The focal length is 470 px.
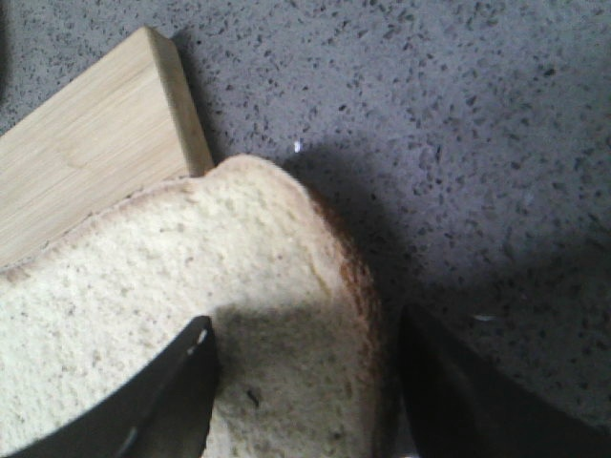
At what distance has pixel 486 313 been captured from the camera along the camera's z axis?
0.417 ft

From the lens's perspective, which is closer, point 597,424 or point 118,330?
point 597,424

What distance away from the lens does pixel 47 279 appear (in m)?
0.157

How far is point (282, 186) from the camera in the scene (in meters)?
0.123

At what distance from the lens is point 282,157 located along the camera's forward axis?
0.164 metres

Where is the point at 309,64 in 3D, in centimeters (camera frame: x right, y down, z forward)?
(0.3, -5.4, 16.5)

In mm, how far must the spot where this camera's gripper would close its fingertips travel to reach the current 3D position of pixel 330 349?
7

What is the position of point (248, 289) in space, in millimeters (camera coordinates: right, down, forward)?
(-14, 19, 122)

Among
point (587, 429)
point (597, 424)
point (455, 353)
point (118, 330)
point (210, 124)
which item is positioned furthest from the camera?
point (210, 124)

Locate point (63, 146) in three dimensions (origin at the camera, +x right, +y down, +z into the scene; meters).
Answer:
(-0.096, -0.029, 0.191)

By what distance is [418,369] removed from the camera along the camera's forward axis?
9.9 cm

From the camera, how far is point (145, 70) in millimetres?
177

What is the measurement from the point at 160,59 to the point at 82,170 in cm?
5.3

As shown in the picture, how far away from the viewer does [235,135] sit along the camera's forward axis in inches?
6.88

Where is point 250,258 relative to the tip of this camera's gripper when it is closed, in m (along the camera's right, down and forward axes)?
(-0.017, -0.021, 0.007)

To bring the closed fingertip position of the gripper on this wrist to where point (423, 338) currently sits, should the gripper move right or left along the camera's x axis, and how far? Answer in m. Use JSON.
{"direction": "right", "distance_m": 0.022}

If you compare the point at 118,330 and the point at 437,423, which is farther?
the point at 118,330

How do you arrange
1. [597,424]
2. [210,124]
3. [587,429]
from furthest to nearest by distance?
[210,124], [597,424], [587,429]

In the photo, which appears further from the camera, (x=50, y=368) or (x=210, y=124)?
(x=210, y=124)

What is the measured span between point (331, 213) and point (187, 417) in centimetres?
5.9

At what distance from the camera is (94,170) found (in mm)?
181

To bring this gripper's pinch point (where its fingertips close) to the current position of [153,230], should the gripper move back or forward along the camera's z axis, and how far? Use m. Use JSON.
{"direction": "forward", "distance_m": 0.024}

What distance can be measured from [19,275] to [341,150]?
118mm

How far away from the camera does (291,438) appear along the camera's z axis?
0.111 m

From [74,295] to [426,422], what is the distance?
11.3cm

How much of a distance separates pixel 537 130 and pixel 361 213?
2.13 inches

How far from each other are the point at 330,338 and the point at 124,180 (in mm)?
104
